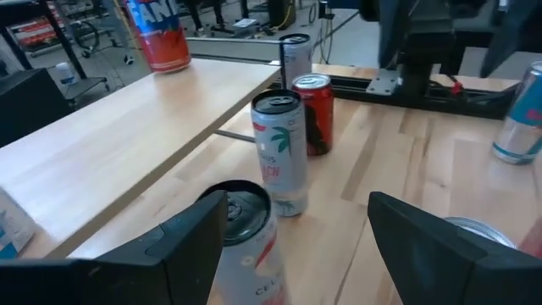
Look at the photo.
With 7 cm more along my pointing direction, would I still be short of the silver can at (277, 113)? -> Yes
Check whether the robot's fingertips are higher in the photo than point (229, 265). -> Yes
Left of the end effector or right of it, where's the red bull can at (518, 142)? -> Right
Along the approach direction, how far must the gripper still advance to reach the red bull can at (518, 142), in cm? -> 26.2 cm
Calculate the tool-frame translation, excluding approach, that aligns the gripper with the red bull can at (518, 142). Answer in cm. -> Right: 32.6 cm, down: 5.6 cm
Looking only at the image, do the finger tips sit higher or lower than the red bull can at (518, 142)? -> Lower
